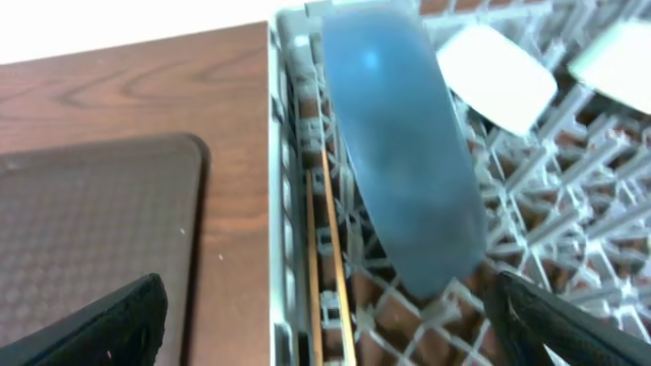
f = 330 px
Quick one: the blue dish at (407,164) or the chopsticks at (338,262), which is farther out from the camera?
The chopsticks.

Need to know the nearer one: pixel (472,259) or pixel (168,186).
Pixel (472,259).

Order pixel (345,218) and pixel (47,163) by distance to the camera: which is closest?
Pixel (345,218).

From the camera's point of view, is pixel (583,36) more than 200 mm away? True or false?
True.

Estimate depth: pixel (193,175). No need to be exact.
377 mm.

